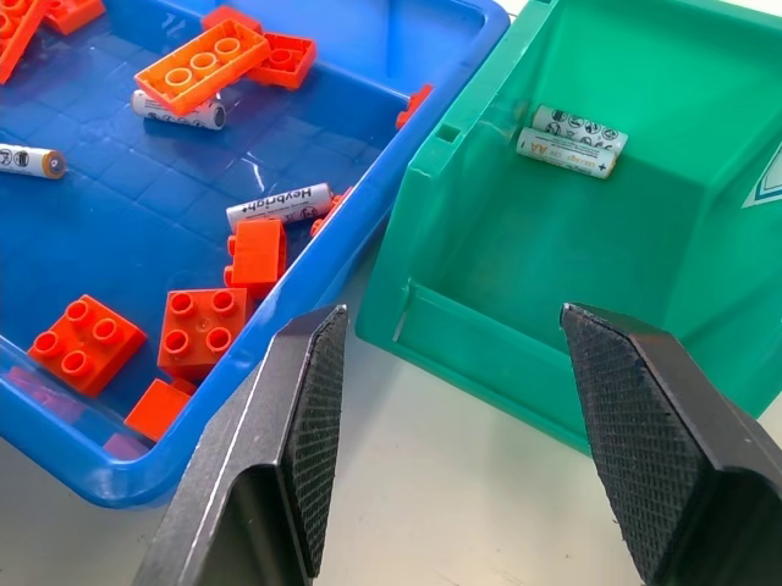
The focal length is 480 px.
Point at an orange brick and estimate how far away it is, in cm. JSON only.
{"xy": [91, 342], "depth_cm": 17.7}
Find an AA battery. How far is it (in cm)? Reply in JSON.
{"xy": [310, 202], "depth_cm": 21.6}
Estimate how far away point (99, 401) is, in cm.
17.6
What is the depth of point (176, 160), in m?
0.239
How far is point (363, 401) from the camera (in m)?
0.185
